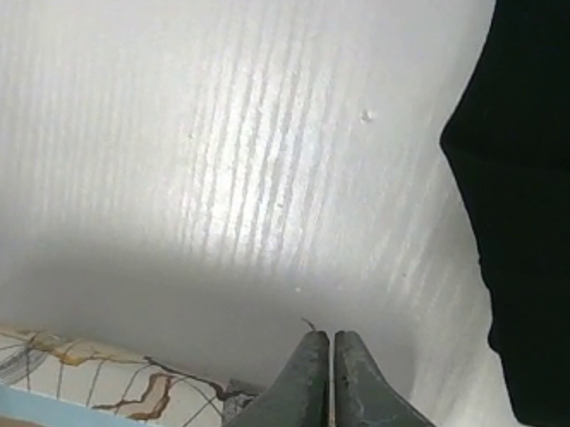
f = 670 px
From this vantage point, how far off is pixel <100, 100>?

21.0 centimetres, roughly.

I want to know how far pixel <76, 117> is from the camera.

Its depth is about 21.4 centimetres.

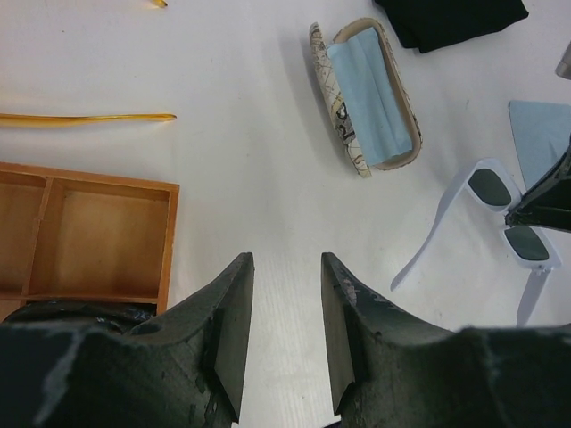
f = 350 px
From this vantage point, how far off is pixel <451, 51>?

44.9 centimetres, roughly.

I want to know how far pixel <412, 89> is from the camera.

Its depth is about 41.8 centimetres.

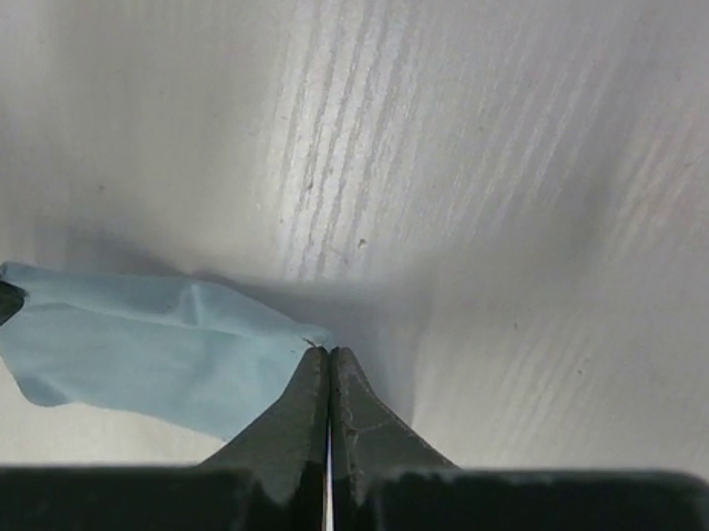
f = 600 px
From this vantage point, how far off is pixel <68, 250>?

19.6 centimetres, roughly.

I want to know how far pixel <75, 311> is from the camera.

Its depth is about 19.2 centimetres.

